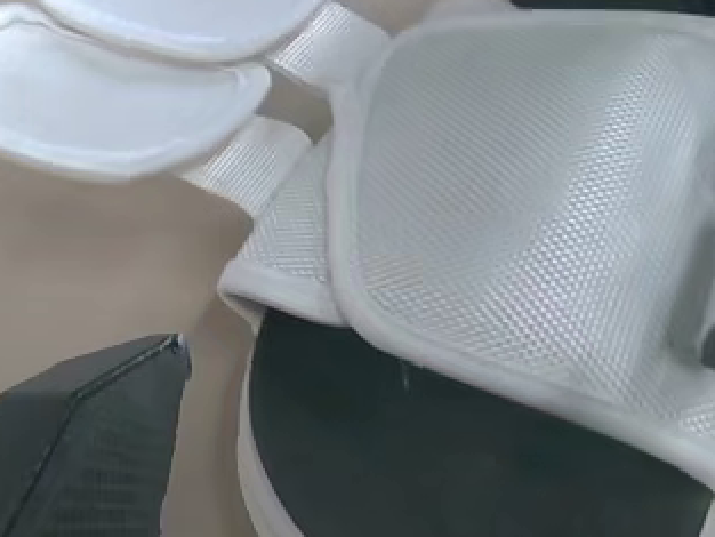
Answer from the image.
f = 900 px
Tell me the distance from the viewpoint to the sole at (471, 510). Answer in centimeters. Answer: 13.9 centimeters.
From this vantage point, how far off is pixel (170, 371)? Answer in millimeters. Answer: Roughly 98 millimeters from the viewpoint.
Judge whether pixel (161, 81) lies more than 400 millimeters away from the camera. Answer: Nope.
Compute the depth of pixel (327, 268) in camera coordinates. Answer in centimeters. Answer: Its depth is about 16.4 centimeters.
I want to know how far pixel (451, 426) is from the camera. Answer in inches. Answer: It's roughly 5.9 inches from the lens.
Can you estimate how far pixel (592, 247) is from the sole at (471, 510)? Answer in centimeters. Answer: Approximately 5.0 centimeters.
